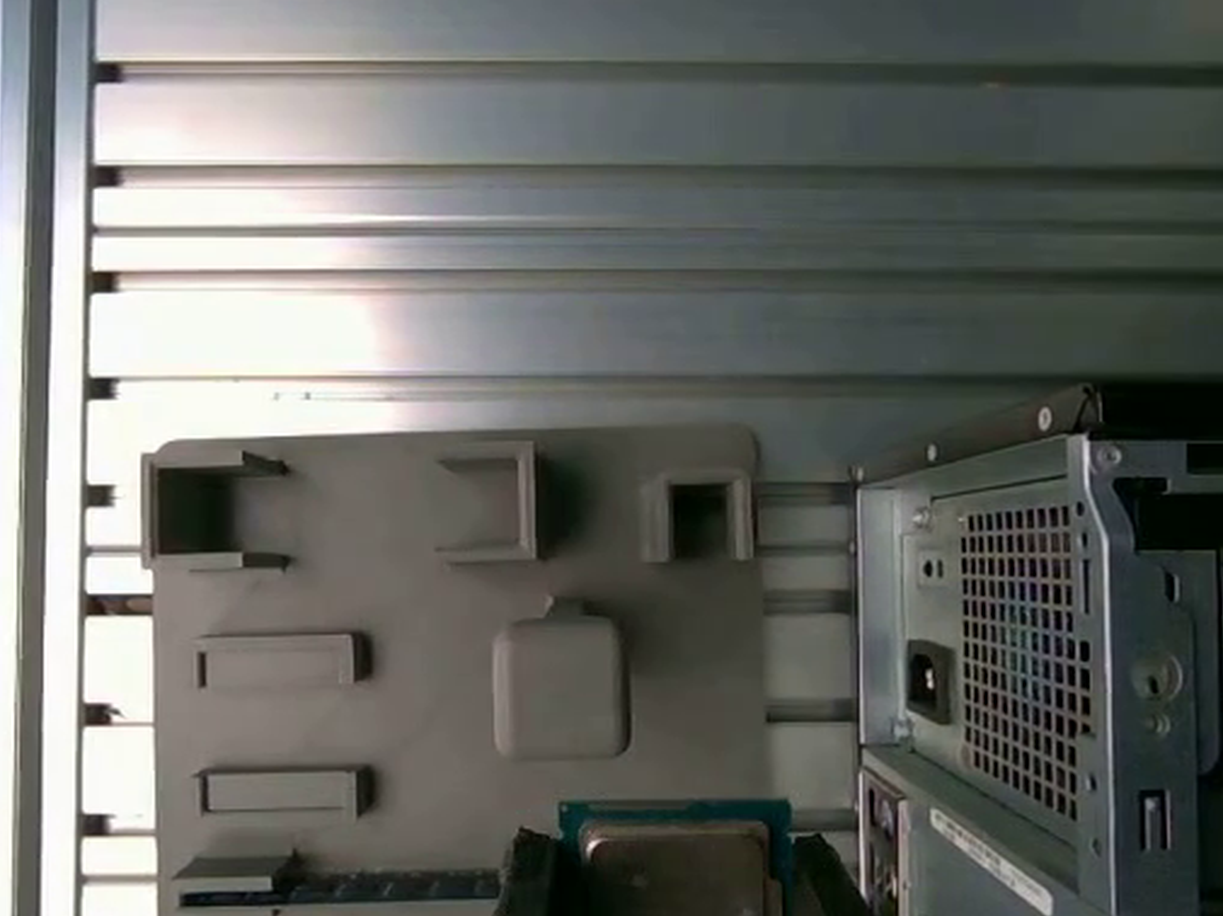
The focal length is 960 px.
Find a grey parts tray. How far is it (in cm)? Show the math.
Pixel: (427, 638)
Edge pixels: (156, 724), (761, 699)
Size in the image = √((761 - 156)² + (724 - 699)²) = 606 px
True size ≈ 21.5 cm
Distance = focal length · true size / size in the image = 960 · 21.5 / 606 = 34.1 cm
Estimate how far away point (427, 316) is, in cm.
35.2
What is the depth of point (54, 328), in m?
0.351
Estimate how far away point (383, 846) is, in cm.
33.8
